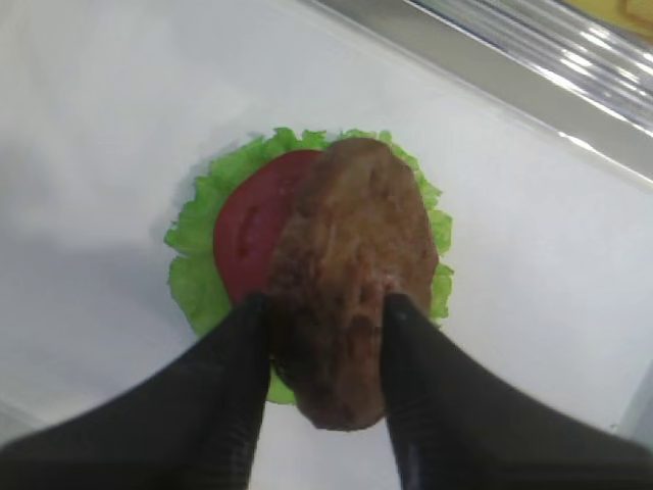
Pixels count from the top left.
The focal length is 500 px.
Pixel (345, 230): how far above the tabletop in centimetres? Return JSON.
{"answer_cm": 10.5}
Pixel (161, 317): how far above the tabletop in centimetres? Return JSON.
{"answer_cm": 0.0}
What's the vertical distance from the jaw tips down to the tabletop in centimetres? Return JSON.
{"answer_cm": 11.4}
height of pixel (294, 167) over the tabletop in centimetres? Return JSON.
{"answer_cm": 2.7}
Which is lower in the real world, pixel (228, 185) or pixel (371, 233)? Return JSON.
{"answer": "pixel (228, 185)"}
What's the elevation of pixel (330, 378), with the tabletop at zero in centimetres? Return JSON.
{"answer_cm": 11.3}
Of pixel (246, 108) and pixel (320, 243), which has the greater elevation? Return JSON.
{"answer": "pixel (320, 243)"}
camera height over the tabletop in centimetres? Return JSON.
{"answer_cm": 23.1}
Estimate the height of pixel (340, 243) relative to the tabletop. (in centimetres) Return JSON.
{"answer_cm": 10.7}
